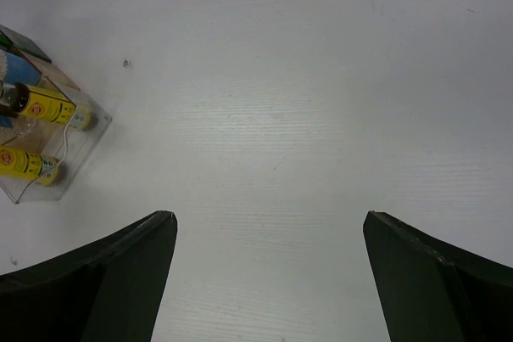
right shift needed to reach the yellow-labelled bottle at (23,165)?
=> no
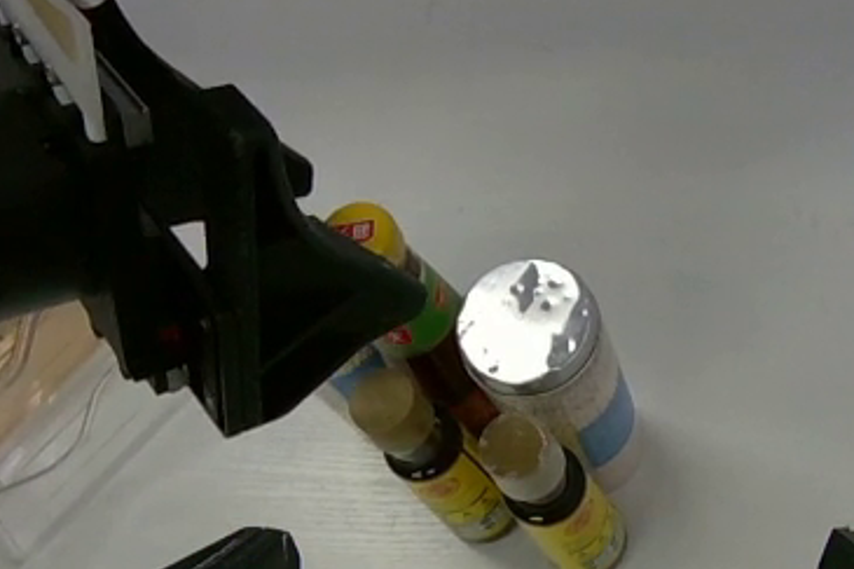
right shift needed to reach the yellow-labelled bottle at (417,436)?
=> no
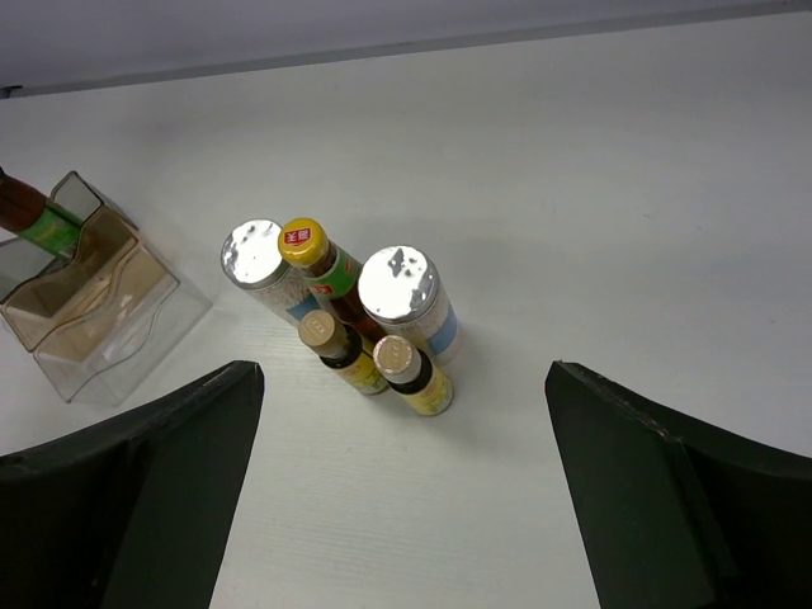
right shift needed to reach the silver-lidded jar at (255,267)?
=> no
